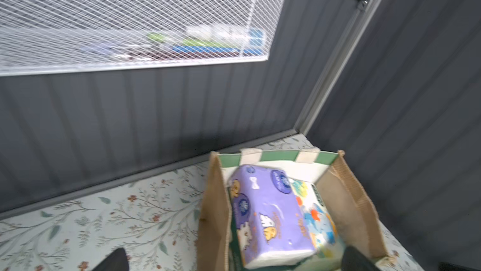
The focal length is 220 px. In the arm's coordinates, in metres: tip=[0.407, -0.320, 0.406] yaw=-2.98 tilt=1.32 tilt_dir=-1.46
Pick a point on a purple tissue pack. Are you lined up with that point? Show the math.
Purple tissue pack: pixel (275, 241)
Where the gripper would land if lowered vertically: below the picture
Gap right in the picture ≈ 0.094 m
Gap up in the picture ≈ 0.092 m
Picture right, in the arm's axes = (cos(yaw), sin(yaw)) = (cos(-2.98), sin(-2.98)) = (-0.987, -0.161)
Picture up, in the arm's axes = (-sin(yaw), cos(yaw)) = (0.161, -0.987)
Move = gap right · picture right + gap up · picture up = 0.094 · (-0.987, -0.161) + 0.092 · (0.161, -0.987) = (-0.078, -0.106) m
Target = tip + move = (0.407, -0.320) + (-0.078, -0.106) = (0.329, -0.426) m
Distance to move = √((-0.078)² + (-0.106)²) = 0.132 m
Lined up (within 0.02 m)? 0.132 ≥ 0.02, so no
